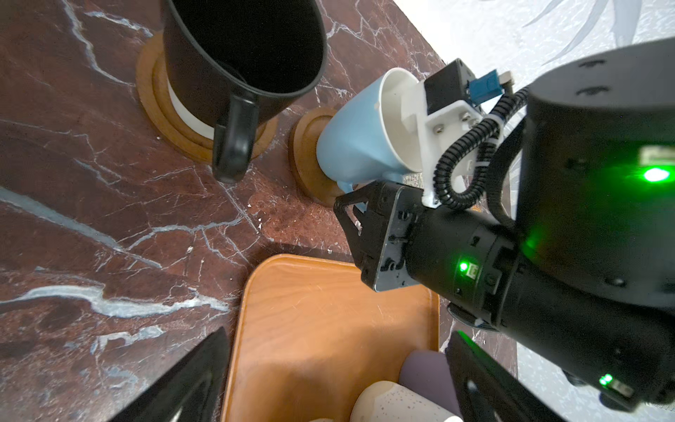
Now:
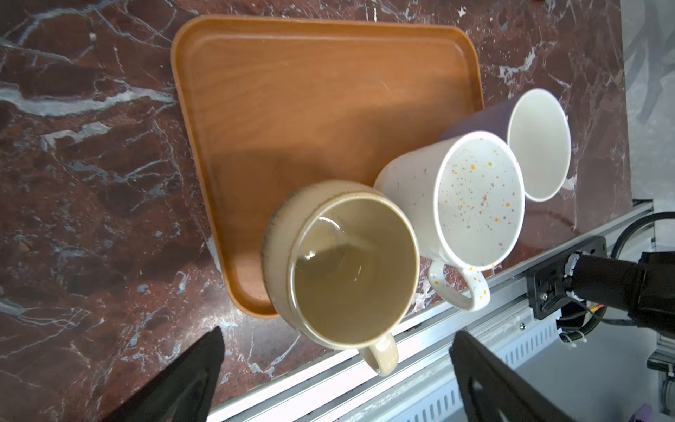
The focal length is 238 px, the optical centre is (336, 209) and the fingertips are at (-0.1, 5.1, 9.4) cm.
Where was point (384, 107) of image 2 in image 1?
[376, 328]
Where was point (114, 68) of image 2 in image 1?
[193, 277]
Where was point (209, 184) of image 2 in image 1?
[232, 392]
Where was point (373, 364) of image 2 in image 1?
out of view
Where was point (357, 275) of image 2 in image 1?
out of view
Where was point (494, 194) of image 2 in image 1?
out of view
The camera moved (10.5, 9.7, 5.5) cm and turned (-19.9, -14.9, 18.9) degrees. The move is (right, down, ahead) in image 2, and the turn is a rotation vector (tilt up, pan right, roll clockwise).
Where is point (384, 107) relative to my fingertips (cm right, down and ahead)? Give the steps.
Match in image 1: (376, 328)
Lens distortion: small, but non-square pixels can throw off triangulation
Depth ≈ 24.2 cm
Right of the camera ≈ 4.8 cm
Down from the camera ≈ -9.8 cm
Offset = (right, down, depth) - fingertips = (4.8, -9.8, 24.2) - (-0.1, 5.1, 9.4) = (4.9, -14.9, 14.8) cm
Between the fingers? no
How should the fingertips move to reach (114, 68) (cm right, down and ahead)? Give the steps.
Match in image 1: (193, 277)
Lens distortion: small
Without the rotation = (193, 277) rotated by (19.9, 14.9, -18.9) degrees = (284, 218)
Disparity in x = 284 - 114 = 170 px
Pixels from centre = 284 - 336 = -52 px
Depth = (focal length · move right - pixels from centre · move ahead) / disparity = (238 · 10.5 - (-52) · 5.5) / 170 = (2499 - (-286)) / 170 = 2785 / 170 = 16.4 cm
Right of the camera ≈ -15.4 cm
Down from the camera ≈ -9.2 cm
Offset = (right, down, depth) - fingertips = (-15.4, -9.2, 16.4) - (-0.1, 5.1, 9.4) = (-15.3, -14.3, 7.0) cm
Between the fingers? no
